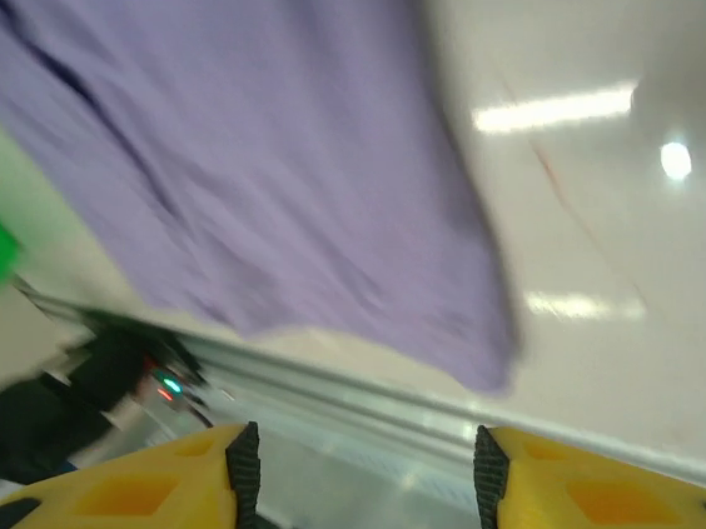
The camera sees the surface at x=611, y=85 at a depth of 9.9 cm.
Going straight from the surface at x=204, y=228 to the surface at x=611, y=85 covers 18.9 cm.
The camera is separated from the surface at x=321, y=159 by 16.3 cm.
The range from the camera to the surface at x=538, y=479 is 6.8 cm.
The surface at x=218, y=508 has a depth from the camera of 7.1 cm.
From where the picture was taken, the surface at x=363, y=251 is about 18.4 cm away.
